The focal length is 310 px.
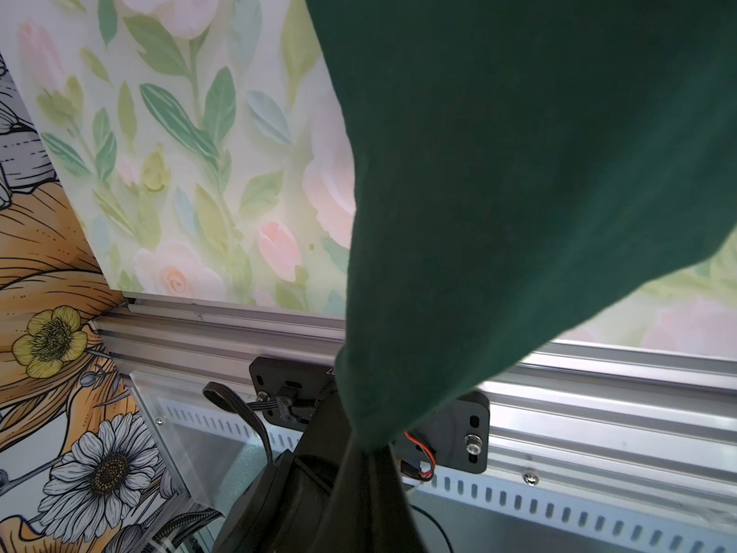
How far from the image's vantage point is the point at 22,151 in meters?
0.286

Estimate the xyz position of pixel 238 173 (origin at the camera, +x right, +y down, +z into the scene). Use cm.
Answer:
(-8.7, -6.5, 20.6)

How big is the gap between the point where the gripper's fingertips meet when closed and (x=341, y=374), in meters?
0.033

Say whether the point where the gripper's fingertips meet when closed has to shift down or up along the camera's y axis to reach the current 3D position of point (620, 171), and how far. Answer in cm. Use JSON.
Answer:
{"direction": "up", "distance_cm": 9.0}

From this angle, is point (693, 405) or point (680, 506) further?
point (680, 506)

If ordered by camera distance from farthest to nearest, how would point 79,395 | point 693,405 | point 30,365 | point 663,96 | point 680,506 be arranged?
1. point 79,395
2. point 30,365
3. point 680,506
4. point 693,405
5. point 663,96

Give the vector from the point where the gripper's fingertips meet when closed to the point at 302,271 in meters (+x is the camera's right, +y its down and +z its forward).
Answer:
(-0.048, -0.052, 0.125)

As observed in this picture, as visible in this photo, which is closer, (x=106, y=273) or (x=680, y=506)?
(x=680, y=506)

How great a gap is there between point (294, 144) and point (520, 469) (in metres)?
0.262

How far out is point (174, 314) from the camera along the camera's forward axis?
309 millimetres

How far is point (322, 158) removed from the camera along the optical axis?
0.600ft

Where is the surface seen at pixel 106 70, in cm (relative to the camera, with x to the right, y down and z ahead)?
(-18.0, -13.3, 21.0)

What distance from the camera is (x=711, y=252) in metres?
0.140

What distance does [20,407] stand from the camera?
29.3cm

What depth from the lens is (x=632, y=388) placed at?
0.603ft

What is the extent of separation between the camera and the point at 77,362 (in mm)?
332

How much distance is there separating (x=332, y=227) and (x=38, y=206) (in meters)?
0.310

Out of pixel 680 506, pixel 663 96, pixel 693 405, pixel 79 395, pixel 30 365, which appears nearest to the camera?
pixel 663 96

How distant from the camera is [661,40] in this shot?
0.367 feet

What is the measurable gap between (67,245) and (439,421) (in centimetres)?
39.2

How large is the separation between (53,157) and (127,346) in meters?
0.184

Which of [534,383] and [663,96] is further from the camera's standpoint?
[534,383]

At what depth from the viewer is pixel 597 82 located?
0.123 m

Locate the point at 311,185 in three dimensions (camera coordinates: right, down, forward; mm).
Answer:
(-36, -54, 192)

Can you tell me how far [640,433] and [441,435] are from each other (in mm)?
118

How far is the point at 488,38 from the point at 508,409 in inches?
8.38

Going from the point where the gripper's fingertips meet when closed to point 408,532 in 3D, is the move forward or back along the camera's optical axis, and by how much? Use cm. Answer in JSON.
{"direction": "back", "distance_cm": 3.6}
